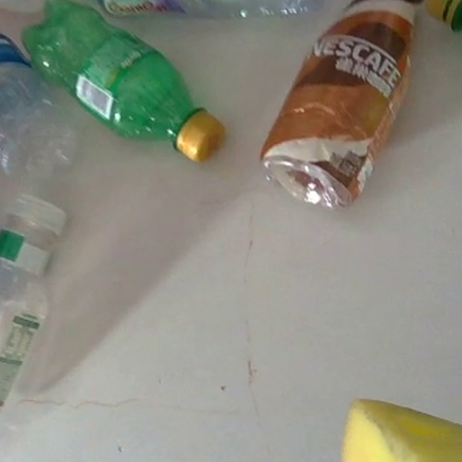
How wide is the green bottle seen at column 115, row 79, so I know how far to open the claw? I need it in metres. 0.056 metres.
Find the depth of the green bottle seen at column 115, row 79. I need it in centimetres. 35.6 centimetres.
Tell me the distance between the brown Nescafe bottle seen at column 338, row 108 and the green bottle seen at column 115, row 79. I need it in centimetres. 14.2 centimetres.
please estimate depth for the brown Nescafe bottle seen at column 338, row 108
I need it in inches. 11.1 inches.
